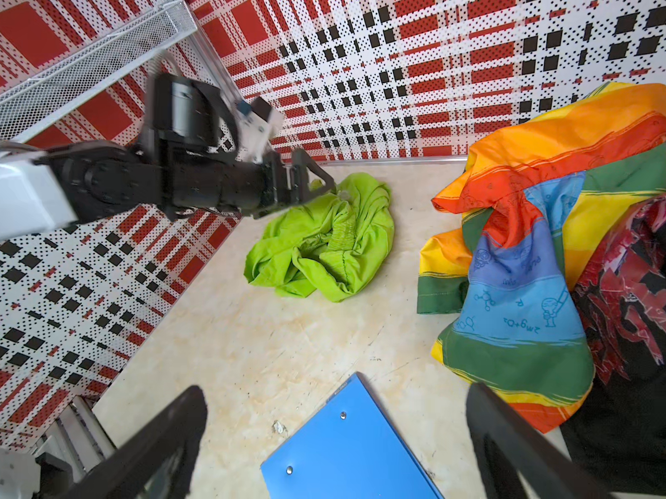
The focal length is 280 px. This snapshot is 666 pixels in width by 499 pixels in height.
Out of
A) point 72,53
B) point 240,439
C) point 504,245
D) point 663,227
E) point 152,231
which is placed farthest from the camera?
point 152,231

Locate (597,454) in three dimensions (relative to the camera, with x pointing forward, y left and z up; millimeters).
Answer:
(255, -245, -178)

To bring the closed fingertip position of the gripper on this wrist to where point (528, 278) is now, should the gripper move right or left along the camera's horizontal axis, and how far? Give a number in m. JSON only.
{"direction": "right", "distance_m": 0.186}

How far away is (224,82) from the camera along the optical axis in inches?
29.99

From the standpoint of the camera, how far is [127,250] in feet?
2.135

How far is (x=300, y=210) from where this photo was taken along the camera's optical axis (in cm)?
54.6

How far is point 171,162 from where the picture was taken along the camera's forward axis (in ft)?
0.963

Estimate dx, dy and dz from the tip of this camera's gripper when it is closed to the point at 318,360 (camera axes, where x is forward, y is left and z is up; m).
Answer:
(0.343, 0.023, -0.113)

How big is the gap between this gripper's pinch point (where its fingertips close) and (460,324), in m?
0.253

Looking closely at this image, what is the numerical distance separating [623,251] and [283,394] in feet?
1.385

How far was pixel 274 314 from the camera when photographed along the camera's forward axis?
530 millimetres

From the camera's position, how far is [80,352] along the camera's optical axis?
1.991 ft

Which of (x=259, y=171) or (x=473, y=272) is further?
(x=259, y=171)

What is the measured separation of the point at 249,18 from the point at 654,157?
0.718 m

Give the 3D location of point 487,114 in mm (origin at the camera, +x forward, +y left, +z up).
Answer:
(544, -309, 253)

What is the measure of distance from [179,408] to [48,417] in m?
0.772

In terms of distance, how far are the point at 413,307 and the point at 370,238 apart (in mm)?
138

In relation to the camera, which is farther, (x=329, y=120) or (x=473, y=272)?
(x=329, y=120)

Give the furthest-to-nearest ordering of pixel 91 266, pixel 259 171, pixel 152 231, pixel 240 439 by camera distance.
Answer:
pixel 152 231, pixel 91 266, pixel 240 439, pixel 259 171

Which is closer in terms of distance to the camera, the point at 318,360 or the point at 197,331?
the point at 318,360

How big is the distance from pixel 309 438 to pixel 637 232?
389 millimetres

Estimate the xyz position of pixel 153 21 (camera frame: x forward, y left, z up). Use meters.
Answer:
(0.605, 0.388, 0.462)

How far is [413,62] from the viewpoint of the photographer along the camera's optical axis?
1.747 ft

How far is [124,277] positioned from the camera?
0.655 m

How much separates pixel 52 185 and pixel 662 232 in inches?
19.45

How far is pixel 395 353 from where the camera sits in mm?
397

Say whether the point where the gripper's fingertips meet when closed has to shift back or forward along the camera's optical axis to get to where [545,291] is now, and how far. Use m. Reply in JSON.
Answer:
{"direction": "forward", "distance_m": 0.153}
